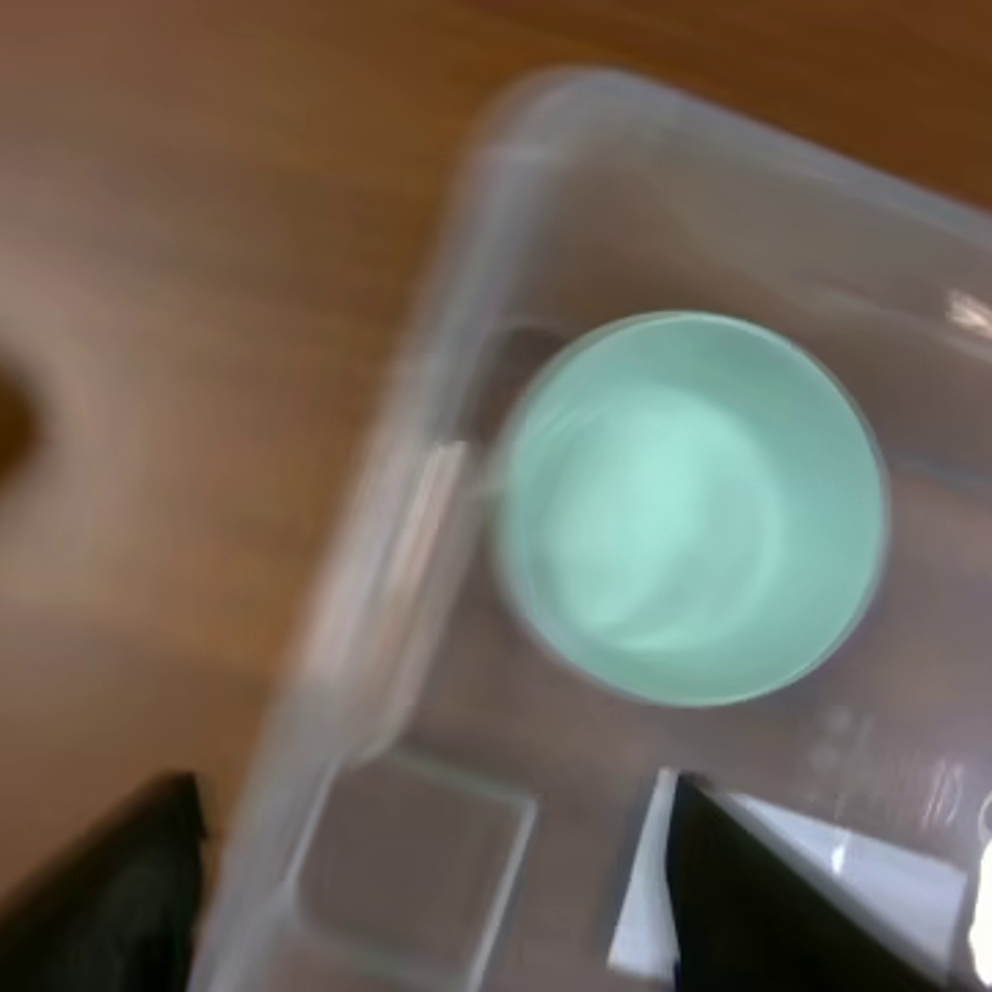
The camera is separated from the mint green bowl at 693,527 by 0.311 meters.
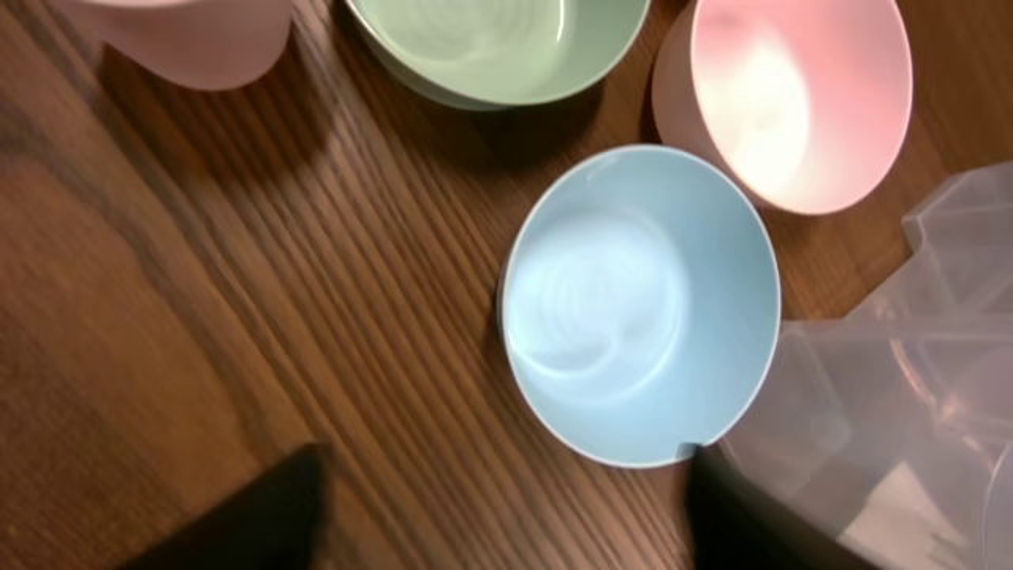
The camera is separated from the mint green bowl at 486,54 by 0.216 meters.
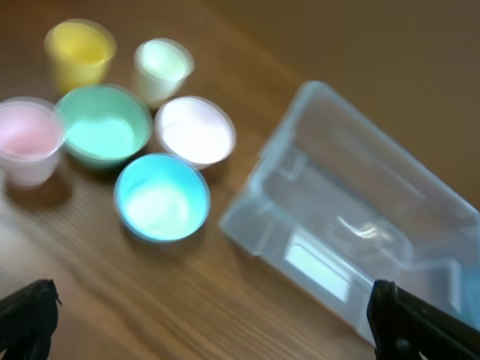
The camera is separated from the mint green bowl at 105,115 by 0.482 meters.
